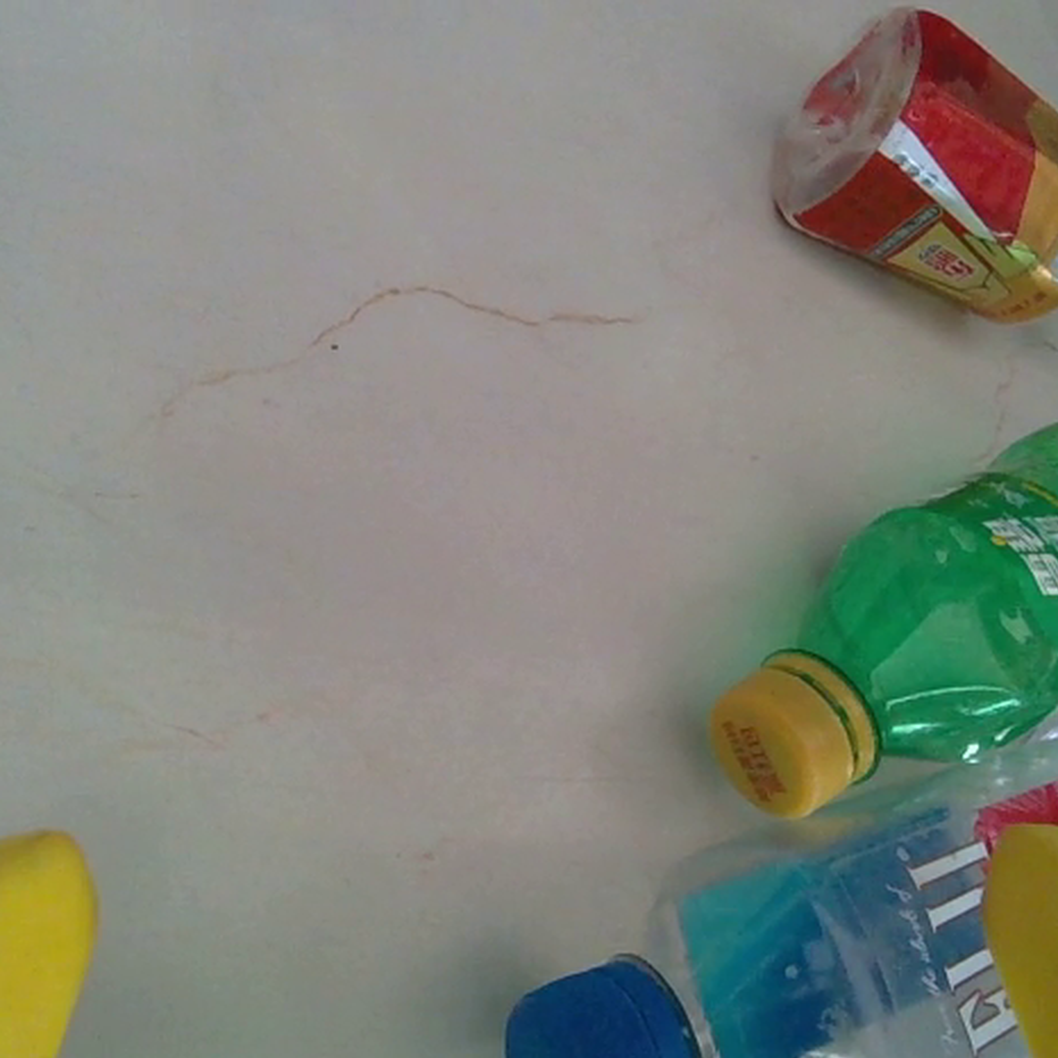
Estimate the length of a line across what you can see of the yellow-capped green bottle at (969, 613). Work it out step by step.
Real size ≈ 5.5 cm
Edge pixels: (911, 507), (1031, 726)
Apparent size = sqrt((1031 - 911)^2 + (726 - 507)^2) = 250 px
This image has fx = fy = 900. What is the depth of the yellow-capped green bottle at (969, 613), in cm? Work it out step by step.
Distance = focal length * real size / apparent size = 900 * 5.5 / 250 = 19.8 cm
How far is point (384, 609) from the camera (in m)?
0.189
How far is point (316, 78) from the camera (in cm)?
22.3
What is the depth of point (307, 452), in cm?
19.2
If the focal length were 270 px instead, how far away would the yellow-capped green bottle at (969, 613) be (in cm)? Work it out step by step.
Distance = focal length * real size / apparent size = 270 * 5.5 / 250 = 5.9 cm
